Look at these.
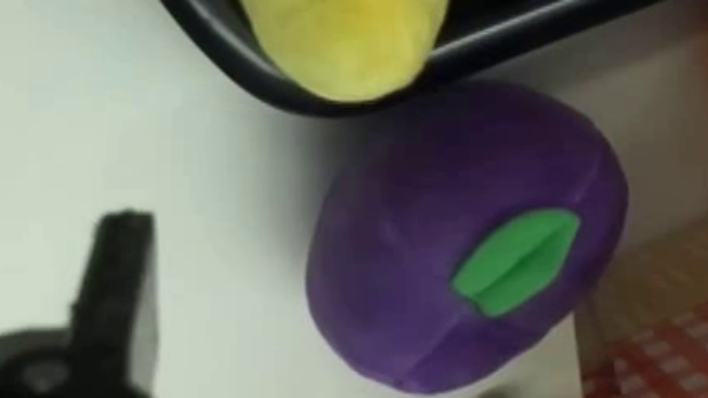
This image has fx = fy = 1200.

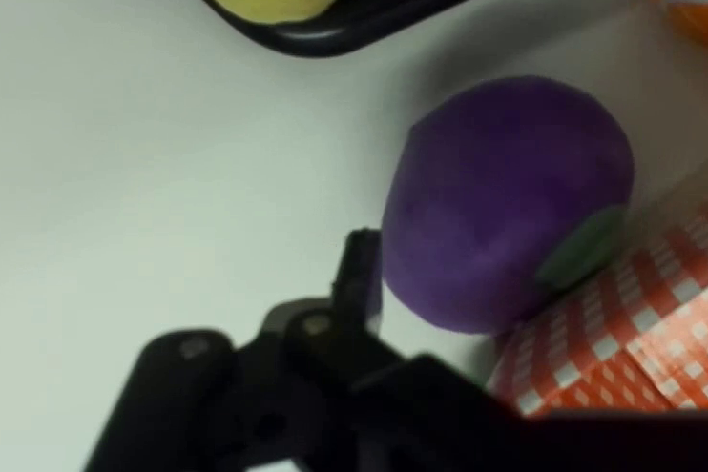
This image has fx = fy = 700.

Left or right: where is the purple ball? right
